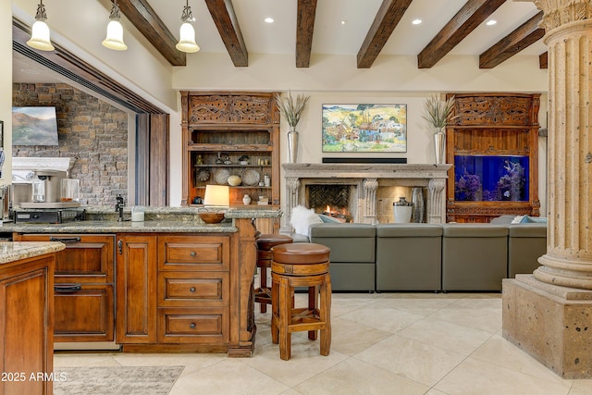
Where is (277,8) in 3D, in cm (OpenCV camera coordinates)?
(-26, -255, 459)

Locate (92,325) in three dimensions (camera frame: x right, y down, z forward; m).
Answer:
(-1.40, 0.88, 2.34)

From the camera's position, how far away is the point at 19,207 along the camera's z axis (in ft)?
8.44

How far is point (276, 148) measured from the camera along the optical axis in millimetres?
6441

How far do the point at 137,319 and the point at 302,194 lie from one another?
4.37m

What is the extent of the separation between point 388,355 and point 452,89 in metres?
5.53

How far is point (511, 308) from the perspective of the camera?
259cm

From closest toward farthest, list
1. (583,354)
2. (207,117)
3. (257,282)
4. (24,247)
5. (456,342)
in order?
(24,247) < (583,354) < (456,342) < (257,282) < (207,117)

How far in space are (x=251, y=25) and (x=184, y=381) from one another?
15.8 ft

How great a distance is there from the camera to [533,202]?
6.51m

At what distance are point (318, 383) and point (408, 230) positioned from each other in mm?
2171

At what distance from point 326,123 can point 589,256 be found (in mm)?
4801

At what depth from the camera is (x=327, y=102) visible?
21.1 feet

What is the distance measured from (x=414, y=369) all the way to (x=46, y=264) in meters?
2.16

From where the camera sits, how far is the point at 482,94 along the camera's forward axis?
6484 millimetres

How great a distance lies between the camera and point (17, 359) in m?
1.34

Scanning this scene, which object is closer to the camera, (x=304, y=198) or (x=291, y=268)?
(x=291, y=268)

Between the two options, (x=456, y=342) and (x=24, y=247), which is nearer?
(x=24, y=247)

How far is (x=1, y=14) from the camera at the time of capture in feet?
8.39

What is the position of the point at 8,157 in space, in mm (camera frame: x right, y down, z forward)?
(-2271, -314, 2682)

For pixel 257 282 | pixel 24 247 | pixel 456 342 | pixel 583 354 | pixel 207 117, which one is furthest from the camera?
pixel 207 117

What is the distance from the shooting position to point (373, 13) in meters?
4.71
